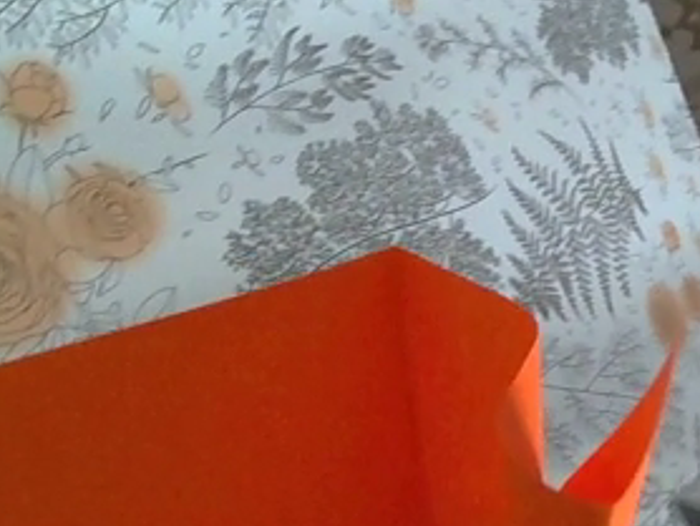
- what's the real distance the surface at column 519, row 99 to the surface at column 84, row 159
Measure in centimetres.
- ~24.4 cm.
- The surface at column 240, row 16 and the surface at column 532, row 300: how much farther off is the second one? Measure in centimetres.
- ~7.1 cm.
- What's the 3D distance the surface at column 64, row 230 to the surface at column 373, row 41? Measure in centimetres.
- ~17.4 cm.
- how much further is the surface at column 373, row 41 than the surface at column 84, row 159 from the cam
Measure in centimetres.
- ~11.0 cm.
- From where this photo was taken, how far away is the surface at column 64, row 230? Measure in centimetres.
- ~30.0 cm.
